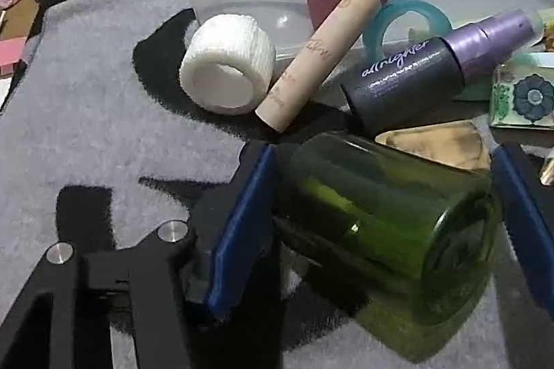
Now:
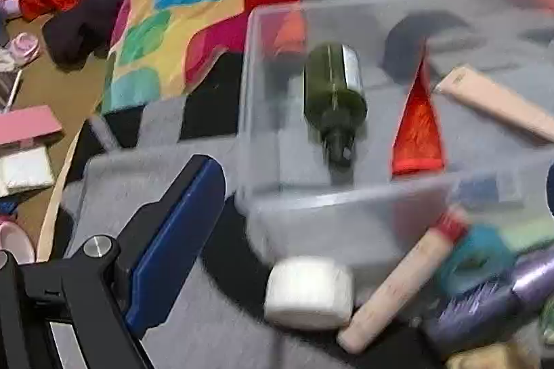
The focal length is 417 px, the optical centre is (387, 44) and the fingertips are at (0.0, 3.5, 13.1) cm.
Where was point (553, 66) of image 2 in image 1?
out of view
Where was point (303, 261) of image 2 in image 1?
[219, 16]
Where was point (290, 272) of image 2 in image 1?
[205, 27]
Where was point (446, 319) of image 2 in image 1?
[373, 82]
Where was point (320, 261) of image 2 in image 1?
[237, 16]
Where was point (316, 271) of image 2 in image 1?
[231, 21]
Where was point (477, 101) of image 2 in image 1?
out of view
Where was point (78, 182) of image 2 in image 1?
[37, 35]
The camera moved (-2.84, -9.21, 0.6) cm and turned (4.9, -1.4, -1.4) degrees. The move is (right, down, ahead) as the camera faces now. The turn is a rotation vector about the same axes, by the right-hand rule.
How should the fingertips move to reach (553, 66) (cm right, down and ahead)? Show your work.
Match in image 1: out of view, so can't triangulate
Depth by eye ≈ 34.1 cm
Right of the camera ≈ 14.4 cm
Down from the camera ≈ 1.9 cm
From the fingertips = (right, down, depth) - fingertips = (14.4, 1.9, 34.1) - (0.0, 3.5, 13.1) = (14.4, -1.6, 21.0) cm
Would the fingertips close on that exact spot? no
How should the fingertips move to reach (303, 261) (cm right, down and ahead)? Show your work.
Match in image 1: (219, 16)
Lens distortion: too large to triangulate
Depth by eye ≈ 15.8 cm
Right of the camera ≈ -3.6 cm
Down from the camera ≈ 9.3 cm
From the fingertips = (right, down, depth) - fingertips = (-3.6, 9.3, 15.8) - (0.0, 3.5, 13.1) = (-3.6, 5.8, 2.7) cm
Would the fingertips close on that exact spot? no
